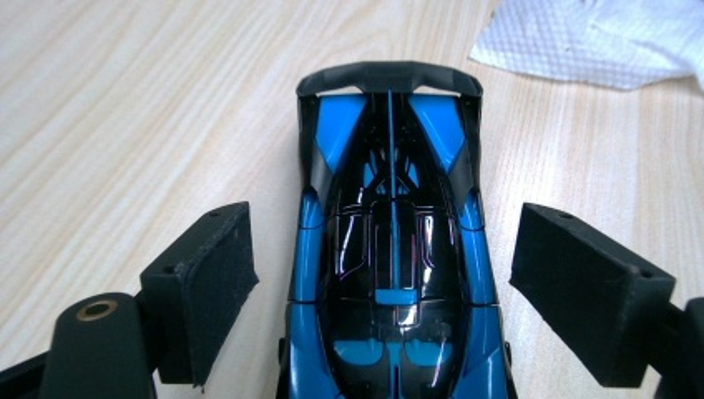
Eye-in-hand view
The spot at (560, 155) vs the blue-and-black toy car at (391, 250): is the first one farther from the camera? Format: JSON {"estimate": true}
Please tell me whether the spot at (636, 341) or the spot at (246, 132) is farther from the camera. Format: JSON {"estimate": "spot at (246, 132)"}
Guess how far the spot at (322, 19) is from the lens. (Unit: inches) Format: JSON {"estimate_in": 7.7}
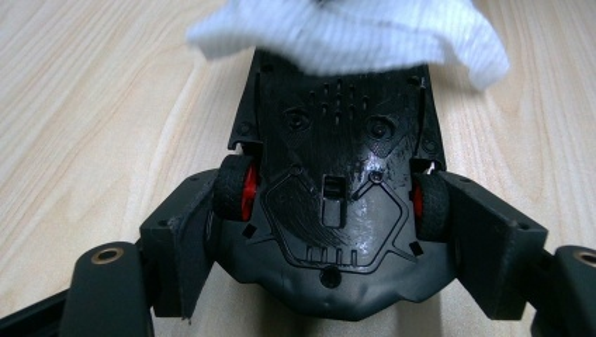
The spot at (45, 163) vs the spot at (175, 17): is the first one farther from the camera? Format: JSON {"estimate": false}
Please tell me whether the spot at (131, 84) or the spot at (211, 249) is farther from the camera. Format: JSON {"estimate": "spot at (131, 84)"}
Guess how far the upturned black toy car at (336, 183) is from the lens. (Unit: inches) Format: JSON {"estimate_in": 3.1}
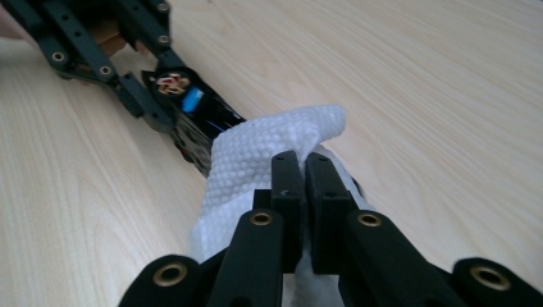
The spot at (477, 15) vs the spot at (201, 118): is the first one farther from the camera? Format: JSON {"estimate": true}
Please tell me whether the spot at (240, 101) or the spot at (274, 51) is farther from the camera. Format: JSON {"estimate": "spot at (274, 51)"}
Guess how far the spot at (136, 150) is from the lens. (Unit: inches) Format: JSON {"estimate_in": 8.1}
